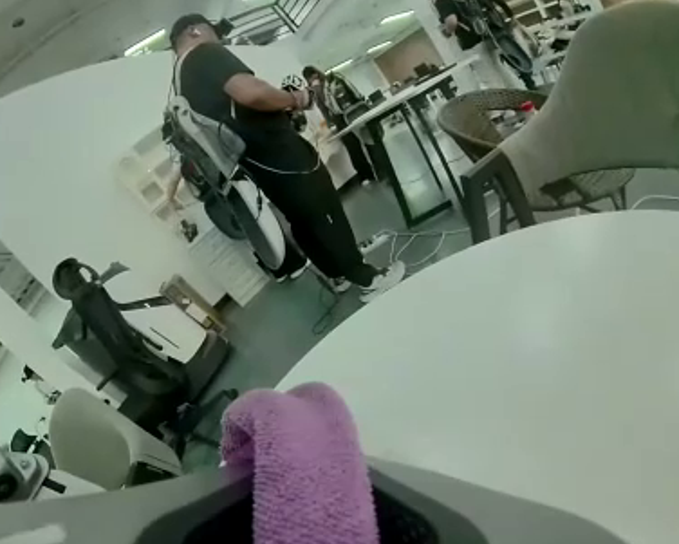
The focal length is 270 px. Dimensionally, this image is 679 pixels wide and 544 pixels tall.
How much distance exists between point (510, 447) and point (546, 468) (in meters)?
0.020

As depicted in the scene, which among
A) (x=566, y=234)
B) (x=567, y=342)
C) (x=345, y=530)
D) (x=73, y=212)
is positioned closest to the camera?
(x=345, y=530)

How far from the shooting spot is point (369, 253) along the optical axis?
6.453 feet

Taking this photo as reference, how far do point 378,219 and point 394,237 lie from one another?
43.4 cm

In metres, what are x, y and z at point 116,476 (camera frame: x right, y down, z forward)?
(-0.541, 0.468, 0.420)

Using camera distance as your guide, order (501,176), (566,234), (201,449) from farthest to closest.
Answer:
(201,449) → (501,176) → (566,234)

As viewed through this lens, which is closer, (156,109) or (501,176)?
(501,176)

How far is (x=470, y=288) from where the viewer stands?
0.186 meters

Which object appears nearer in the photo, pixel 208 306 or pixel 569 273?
pixel 569 273

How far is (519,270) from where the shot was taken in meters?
0.174

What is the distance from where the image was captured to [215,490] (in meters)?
0.061

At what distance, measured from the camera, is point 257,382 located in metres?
1.537

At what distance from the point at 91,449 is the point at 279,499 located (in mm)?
735

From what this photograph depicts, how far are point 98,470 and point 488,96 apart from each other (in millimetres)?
1592

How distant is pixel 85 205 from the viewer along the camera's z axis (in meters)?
2.174

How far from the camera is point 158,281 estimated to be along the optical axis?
258.6 cm

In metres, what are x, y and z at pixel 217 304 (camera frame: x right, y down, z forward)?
(-1.365, 0.333, 2.888)

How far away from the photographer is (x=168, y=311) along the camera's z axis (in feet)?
5.863

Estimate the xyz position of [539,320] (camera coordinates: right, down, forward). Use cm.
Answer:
(11.6, 2.4, 14.1)

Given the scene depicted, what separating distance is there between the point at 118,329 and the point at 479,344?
1397 millimetres

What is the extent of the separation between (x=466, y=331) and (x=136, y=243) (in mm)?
3187

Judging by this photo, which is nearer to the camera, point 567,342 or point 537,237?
point 567,342

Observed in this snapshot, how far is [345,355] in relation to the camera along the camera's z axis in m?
0.204
